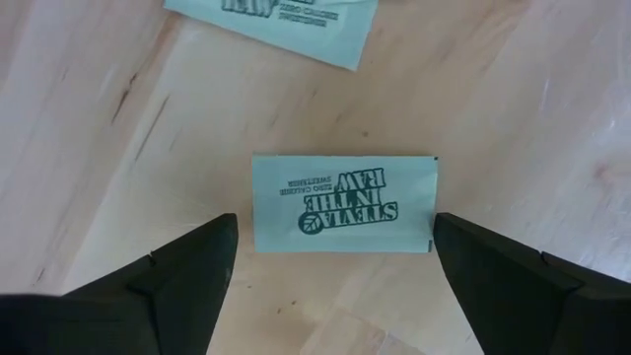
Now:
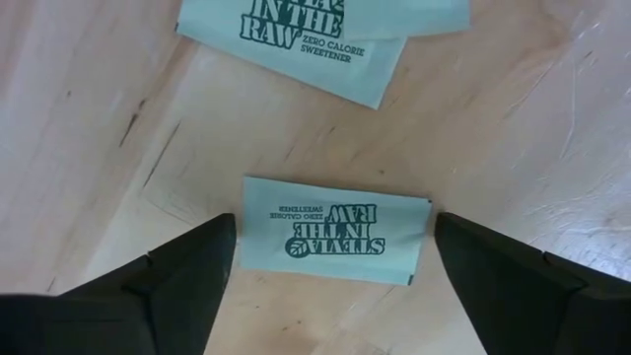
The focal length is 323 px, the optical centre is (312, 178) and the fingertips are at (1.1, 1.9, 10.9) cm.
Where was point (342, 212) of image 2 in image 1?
[350, 179]
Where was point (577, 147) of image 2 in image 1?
[555, 99]
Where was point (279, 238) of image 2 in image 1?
[291, 215]
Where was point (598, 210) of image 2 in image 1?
[587, 162]
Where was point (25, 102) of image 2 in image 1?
[23, 88]
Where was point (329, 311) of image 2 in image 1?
[325, 287]
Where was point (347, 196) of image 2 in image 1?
[354, 163]
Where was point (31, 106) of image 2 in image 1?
[28, 92]
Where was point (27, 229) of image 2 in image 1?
[18, 218]
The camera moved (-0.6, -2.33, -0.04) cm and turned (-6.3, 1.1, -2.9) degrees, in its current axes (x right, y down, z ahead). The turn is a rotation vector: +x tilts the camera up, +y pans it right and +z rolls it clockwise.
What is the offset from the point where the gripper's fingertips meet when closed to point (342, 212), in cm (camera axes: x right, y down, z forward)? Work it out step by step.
Match in image 1: (350, 179)
Lens distortion: small
Corrected for the turn = (350, 179) rotated by (6.3, -1.1, 2.9) degrees = (345, 145)
Parallax in y = 145 − 212 = -67 px
Pixels from centre = 145 − 178 = -33 px
Depth = (focal length × move down − pixels from centre × move ahead) / parallax = (323 × (-2.33) − (-33) × (-0.04)) / (-67) = (-752.59 − 1.32) / (-67) = -753.91 / (-67) = 11.3 cm
Right of the camera = (x − centre x) × depth / focal length = (342 − 312) × 11.3 / 323 = 1.0 cm
Down from the camera = (y − centre y) × depth / focal length = (212 − 178) × 11.3 / 323 = 1.2 cm
Offset = (right, down, depth) − fingertips = (1.0, 1.2, 11.3) − (1.1, 1.9, 10.9) = (-0.1, -0.7, 0.4) cm
Between the fingers? maybe
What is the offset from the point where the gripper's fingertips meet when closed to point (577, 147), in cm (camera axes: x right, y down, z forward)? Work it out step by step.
Match in image 1: (555, 99)
Lens distortion: small
Corrected for the turn = (555, 99) rotated by (6.3, -1.1, 2.9) degrees = (557, 74)
Parallax in y = 74 − 147 = -73 px
Pixels from centre = 74 − 178 = -104 px
Depth = (focal length × move down − pixels from centre × move ahead) / parallax = (323 × (-2.33) − (-104) × (-0.04)) / (-73) = (-752.59 − 4.16) / (-73) = -756.75 / (-73) = 10.4 cm
Right of the camera ≈ 8.7 cm
Down from the camera ≈ -1.0 cm
Offset = (right, down, depth) − fingertips = (8.7, -1.0, 10.4) − (1.1, 1.9, 10.9) = (7.6, -2.9, -0.5) cm
Between the fingers? no
